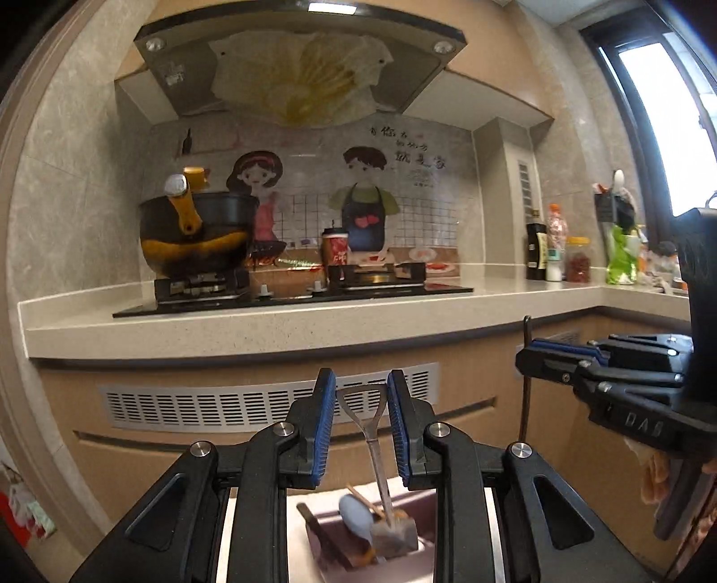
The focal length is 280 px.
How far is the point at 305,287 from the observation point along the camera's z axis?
931 millimetres

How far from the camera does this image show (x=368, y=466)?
1.415ft

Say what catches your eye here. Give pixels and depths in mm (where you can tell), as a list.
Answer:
- blue spoon [356, 516]: 248 mm
- small metal shovel-shaped spoon [373, 442]
- red cup [336, 249]: 856 mm
- kitchen counter [269, 332]: 340 mm
- maroon utensil bin [330, 556]

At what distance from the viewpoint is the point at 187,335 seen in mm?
310

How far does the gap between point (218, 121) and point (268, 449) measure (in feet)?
3.65

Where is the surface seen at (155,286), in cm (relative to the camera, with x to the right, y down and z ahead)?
(-45.0, -3.8, 48.7)

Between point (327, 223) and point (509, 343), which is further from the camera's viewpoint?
point (327, 223)

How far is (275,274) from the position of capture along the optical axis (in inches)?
35.40

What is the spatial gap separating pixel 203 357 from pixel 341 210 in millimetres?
730

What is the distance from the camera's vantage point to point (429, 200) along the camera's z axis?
3.315 ft

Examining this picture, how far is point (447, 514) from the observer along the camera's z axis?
47mm

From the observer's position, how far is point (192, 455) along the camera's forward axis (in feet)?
0.20

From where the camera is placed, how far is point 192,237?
1.480ft

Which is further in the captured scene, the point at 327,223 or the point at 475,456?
the point at 327,223

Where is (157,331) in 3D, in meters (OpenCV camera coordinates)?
(-0.271, 0.038, 0.297)

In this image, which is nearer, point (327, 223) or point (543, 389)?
point (543, 389)

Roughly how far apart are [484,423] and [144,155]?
1.34 meters

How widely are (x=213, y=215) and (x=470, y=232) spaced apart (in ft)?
3.21
